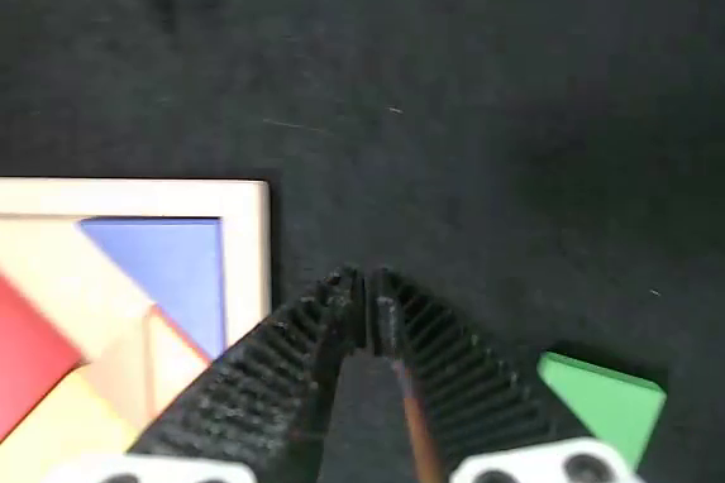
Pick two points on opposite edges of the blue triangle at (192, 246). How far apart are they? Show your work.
Actual span: about 3.2 cm
Edge pixels: (147, 291), (218, 222)
Span in pixels = sqrt((218 - 147)^2 + (291 - 222)^2) = 99 px
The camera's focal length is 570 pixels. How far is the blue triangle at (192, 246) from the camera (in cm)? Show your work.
Distance = focal length * actual span / span in pixels = 570 * 3.2 / 99 = 18.4 cm
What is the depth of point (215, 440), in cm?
8.3
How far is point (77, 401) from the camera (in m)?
0.19
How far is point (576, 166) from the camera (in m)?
0.17
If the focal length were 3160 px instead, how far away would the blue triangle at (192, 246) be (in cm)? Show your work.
Distance = focal length * actual span / span in pixels = 3160 * 3.2 / 99 = 102.1 cm
